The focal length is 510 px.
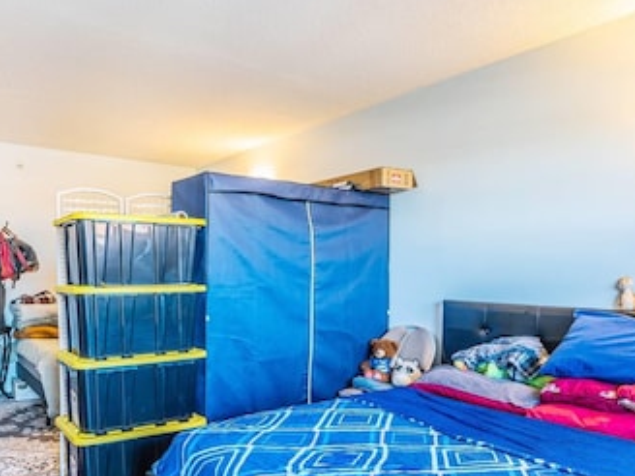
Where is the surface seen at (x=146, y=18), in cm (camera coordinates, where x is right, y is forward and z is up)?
(-84, 246, 105)

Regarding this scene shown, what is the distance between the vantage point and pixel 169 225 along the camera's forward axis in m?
2.77

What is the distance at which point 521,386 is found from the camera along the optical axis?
2.61 meters

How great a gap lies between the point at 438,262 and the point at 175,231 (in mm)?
1748

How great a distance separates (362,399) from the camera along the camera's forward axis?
263cm

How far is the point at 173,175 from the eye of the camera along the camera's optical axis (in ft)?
19.5

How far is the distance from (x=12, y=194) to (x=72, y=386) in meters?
3.02

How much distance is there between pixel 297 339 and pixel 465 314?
1.02 meters

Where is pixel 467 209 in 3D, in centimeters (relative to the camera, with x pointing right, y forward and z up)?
(89, 341, 15)

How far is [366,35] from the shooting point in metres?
2.82

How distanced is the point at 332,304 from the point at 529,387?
1.27 metres

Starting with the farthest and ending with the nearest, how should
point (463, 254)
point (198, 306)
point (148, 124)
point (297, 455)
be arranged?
point (148, 124) → point (463, 254) → point (198, 306) → point (297, 455)

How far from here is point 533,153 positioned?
3.14 m

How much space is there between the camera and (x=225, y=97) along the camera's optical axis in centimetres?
363

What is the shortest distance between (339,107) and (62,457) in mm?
3035

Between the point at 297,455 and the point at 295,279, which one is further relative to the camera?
the point at 295,279

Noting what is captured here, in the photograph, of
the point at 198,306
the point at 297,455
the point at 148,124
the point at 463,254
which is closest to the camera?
the point at 297,455

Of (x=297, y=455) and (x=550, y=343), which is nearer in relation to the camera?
(x=297, y=455)

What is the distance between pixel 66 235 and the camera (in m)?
2.65

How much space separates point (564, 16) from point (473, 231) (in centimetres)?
119

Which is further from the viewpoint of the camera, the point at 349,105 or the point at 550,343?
the point at 349,105

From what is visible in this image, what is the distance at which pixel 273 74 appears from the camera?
3.26 meters

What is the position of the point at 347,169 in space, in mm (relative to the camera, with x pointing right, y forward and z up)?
(195, 4143, 515)
